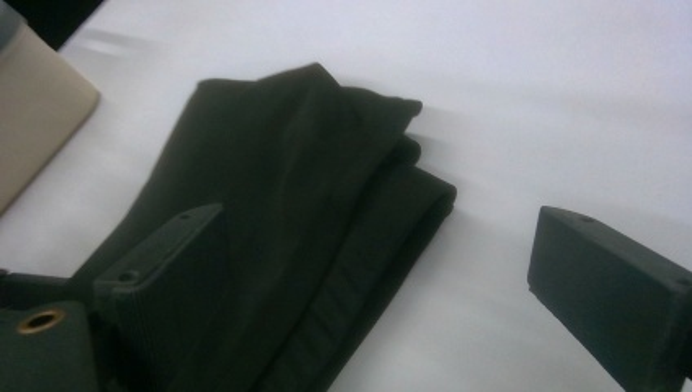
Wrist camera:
Query: Guess how far the spot at pixel x=275, y=253 is from the lens.
Result: 153 mm
Query: Tell me how much more distant the spot at pixel x=366, y=31 is than the spot at pixel x=229, y=95.
Result: 37 mm
Query: Going by depth from the camera, is the spot at pixel x=397, y=348 the nearer one relative to the spot at pixel x=57, y=115? Return a boolean.
Result: true
Query: How far do you reckon the spot at pixel x=57, y=115 is from the spot at pixel x=514, y=222?
Result: 365 mm
Query: What's the depth of the spot at pixel x=382, y=231 in this frame?
Result: 144 mm
Query: camera to the spot at pixel x=514, y=222 distance pls
Result: 158 mm
